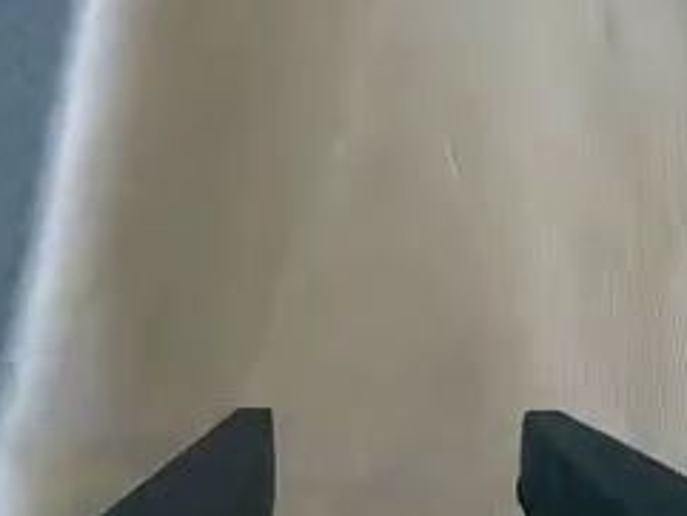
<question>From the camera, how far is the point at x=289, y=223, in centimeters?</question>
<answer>It's roughly 15.1 centimeters from the lens.</answer>
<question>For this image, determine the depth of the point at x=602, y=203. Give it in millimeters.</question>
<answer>I'd say 166 millimeters.</answer>
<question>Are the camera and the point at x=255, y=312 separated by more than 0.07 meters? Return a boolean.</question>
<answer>True</answer>
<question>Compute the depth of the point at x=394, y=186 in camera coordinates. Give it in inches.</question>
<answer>Roughly 6.2 inches.</answer>
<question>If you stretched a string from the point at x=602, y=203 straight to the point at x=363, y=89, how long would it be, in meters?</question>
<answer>It's about 0.047 meters.</answer>
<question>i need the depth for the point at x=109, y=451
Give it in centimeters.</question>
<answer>12.9 centimeters.</answer>
